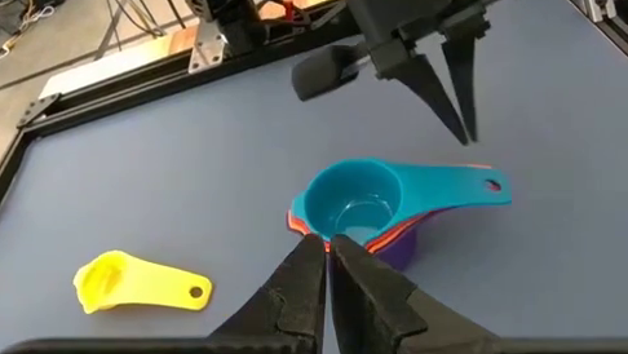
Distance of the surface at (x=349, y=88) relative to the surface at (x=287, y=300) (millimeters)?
Roughly 413mm
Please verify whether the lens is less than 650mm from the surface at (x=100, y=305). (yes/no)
Yes
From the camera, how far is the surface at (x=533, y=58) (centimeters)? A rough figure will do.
Roughly 41cm
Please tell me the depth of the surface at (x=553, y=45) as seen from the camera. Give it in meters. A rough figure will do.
Roughly 0.41m
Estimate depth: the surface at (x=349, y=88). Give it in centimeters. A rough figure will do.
Roughly 46cm
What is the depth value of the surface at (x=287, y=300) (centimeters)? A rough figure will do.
Roughly 7cm
